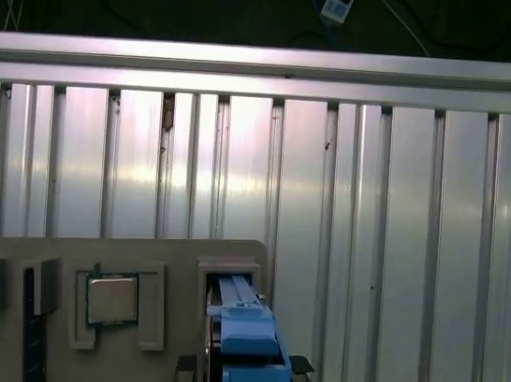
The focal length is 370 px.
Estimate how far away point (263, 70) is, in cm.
27.4
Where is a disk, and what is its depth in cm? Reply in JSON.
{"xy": [248, 346], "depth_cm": 10.7}
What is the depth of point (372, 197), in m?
0.273
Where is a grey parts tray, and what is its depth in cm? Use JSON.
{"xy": [12, 258], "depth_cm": 26.1}
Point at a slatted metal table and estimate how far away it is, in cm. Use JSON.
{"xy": [368, 233], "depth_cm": 27.3}
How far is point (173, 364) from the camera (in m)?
0.262
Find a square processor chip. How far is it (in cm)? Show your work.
Pixel: (111, 300)
Edge pixels: (87, 299), (137, 299)
Apparent size = 137 - 87 = 50 px
True size ~ 3.3 cm
Depth = focal length * true size / apparent size = 370 * 3.3 / 50 = 24.4 cm
